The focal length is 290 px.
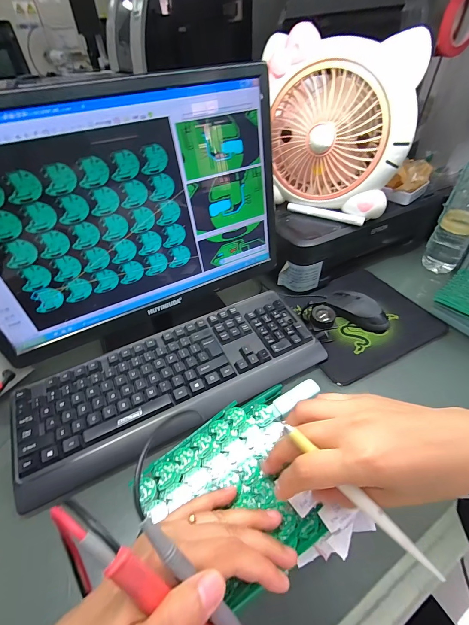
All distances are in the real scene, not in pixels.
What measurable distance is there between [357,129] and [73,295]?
1.652 feet

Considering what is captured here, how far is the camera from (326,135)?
460 millimetres

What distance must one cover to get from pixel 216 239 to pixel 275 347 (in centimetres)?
19.3

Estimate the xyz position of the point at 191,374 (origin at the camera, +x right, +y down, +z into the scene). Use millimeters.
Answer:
(-62, 89, 414)

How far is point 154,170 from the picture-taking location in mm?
366

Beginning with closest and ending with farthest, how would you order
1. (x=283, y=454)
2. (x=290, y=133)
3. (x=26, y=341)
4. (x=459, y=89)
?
(x=283, y=454) → (x=26, y=341) → (x=290, y=133) → (x=459, y=89)

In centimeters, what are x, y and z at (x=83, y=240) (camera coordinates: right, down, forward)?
(-19.2, -9.2, 36.4)

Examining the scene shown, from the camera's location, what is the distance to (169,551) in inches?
6.23

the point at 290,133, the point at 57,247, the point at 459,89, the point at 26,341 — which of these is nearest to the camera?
the point at 57,247

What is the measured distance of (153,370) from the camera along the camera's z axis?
0.416 meters

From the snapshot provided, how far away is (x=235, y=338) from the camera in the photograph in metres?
0.459

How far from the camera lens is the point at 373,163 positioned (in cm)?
47.0

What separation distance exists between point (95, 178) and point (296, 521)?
1.322 feet

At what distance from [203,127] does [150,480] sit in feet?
1.332

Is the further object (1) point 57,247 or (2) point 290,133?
(2) point 290,133

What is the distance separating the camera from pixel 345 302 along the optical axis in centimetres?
52.2

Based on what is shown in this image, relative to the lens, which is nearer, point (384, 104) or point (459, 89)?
point (384, 104)

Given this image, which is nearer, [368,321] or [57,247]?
[57,247]

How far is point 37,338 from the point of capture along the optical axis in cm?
39.6

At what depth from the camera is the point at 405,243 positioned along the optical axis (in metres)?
0.638

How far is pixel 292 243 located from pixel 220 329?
0.195m

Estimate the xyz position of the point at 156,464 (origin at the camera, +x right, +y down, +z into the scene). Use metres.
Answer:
(-0.073, 0.142, 0.269)

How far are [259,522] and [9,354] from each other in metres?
0.379
